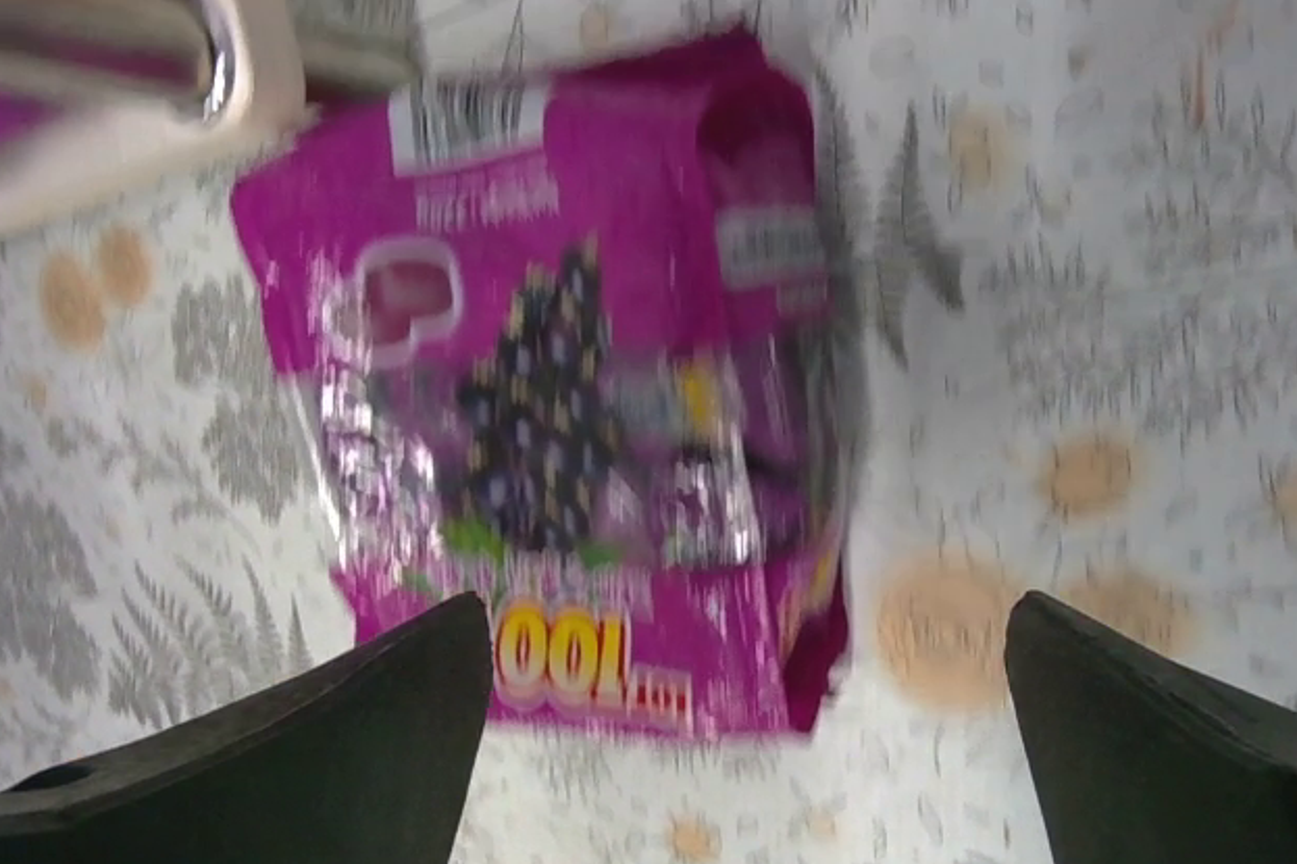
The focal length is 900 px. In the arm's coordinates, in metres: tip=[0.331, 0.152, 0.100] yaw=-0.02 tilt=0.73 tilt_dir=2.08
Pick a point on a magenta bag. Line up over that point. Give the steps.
Magenta bag: at (531, 246)
Where the gripper would land: (905, 484)
Gap right in the image ≈ -0.068 m
Gap up in the image ≈ 0.061 m
Image right, in the arm's axes = (cos(yaw), sin(yaw)) = (cos(-0.02), sin(-0.02)) = (1.000, -0.020)
Image up, in the arm's axes = (-sin(yaw), cos(yaw)) = (0.020, 1.000)
Move = gap right * image right + gap up * image up = -0.068 * (1.000, -0.020) + 0.061 * (0.020, 1.000) = (-0.067, 0.062) m
New position = tip + move = (0.331, 0.152) + (-0.067, 0.062) = (0.264, 0.214) m
Length of the move = sqrt((-0.067)^2 + 0.062^2) = 0.091 m
Already lined up (within 0.02 m)? 0.091 >= 0.02, so no
